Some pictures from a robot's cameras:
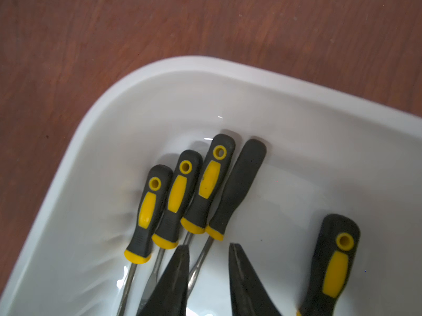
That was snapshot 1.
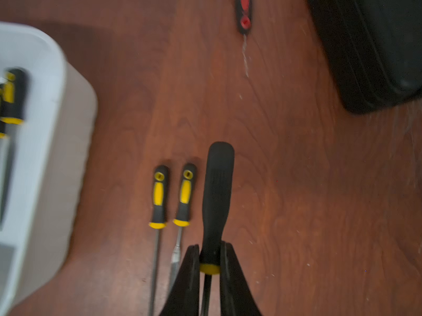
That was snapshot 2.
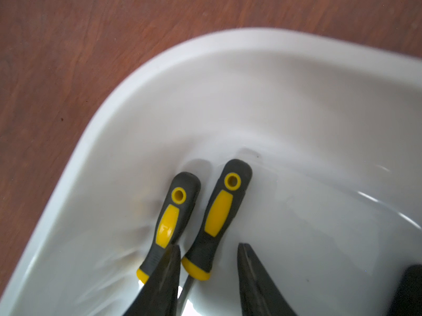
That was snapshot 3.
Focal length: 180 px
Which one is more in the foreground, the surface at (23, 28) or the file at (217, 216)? the file at (217, 216)
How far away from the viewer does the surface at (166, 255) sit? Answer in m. 0.084 m
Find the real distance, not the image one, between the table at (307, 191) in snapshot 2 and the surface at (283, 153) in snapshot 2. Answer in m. 0.047 m
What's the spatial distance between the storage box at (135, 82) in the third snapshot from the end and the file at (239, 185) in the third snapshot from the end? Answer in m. 0.074 m
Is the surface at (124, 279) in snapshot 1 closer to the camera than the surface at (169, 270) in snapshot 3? no
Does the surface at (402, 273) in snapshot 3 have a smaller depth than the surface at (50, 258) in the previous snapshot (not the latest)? yes
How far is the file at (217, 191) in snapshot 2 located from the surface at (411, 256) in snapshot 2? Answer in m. 0.241 m
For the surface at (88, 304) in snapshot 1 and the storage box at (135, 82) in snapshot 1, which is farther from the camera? the surface at (88, 304) in snapshot 1
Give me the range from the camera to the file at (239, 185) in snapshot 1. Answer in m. 0.106 m
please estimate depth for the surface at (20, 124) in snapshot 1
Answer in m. 0.161 m
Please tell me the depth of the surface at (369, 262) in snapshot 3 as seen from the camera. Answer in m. 0.082 m
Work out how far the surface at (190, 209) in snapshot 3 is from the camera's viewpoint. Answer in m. 0.097 m
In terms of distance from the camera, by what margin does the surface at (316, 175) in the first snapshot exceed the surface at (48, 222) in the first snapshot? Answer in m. 0.036 m
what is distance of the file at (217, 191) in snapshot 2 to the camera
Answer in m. 0.088 m
